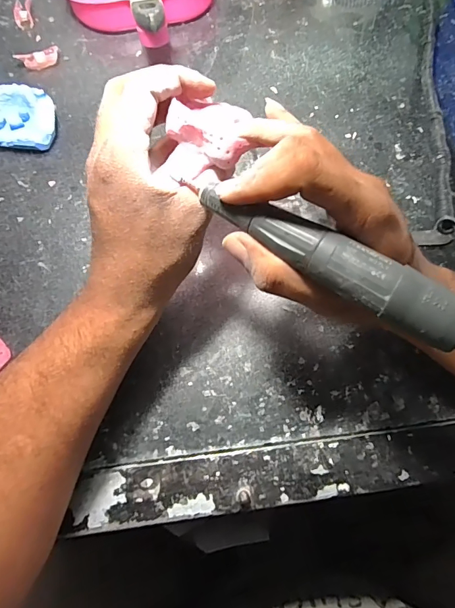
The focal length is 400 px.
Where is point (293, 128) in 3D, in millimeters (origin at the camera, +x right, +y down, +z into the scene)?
(37, -99, 209)

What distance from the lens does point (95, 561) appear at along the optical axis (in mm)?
458

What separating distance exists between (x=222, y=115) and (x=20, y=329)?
203 millimetres

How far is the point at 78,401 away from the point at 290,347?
0.137 meters

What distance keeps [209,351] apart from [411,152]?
0.805 feet

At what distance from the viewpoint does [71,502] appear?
266 millimetres

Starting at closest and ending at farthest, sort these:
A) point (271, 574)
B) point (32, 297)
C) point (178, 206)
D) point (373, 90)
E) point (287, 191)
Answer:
point (287, 191)
point (178, 206)
point (32, 297)
point (373, 90)
point (271, 574)

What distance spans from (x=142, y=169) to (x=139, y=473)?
18.5 centimetres

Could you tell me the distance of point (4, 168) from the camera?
341 mm

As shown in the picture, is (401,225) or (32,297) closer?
(401,225)

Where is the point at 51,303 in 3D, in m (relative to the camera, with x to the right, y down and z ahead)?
(-0.126, -0.003, 0.304)

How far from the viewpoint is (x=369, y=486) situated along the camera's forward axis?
26.1 cm

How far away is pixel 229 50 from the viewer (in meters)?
0.374

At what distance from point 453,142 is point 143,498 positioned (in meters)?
0.373

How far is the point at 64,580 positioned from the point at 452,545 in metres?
0.409

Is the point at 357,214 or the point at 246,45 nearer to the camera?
the point at 357,214

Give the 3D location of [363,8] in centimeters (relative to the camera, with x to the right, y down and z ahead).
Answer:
(15.1, -32.9, 38.9)

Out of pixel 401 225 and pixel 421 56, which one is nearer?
pixel 401 225

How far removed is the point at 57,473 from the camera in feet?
0.757

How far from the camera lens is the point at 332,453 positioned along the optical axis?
267 millimetres

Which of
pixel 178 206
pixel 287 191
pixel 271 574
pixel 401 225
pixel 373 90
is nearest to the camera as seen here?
pixel 287 191

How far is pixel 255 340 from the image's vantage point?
28.8cm

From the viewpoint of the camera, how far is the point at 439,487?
1.580ft
